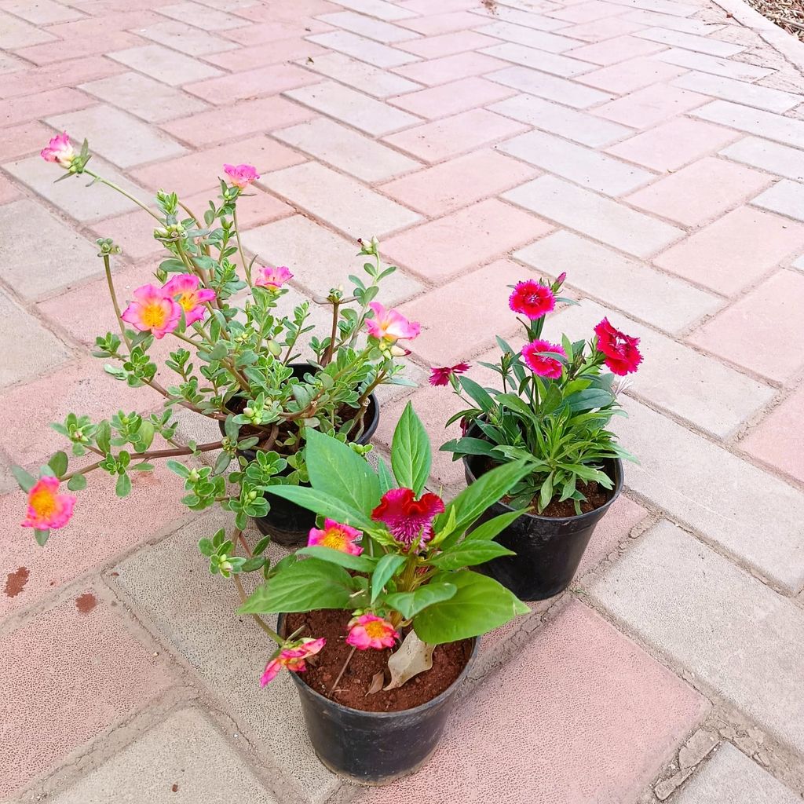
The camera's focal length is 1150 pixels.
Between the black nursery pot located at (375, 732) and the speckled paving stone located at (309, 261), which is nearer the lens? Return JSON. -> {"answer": "black nursery pot"}
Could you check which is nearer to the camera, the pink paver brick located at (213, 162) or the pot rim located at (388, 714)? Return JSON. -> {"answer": "pot rim"}
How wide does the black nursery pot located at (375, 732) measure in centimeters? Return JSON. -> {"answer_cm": 11.4}
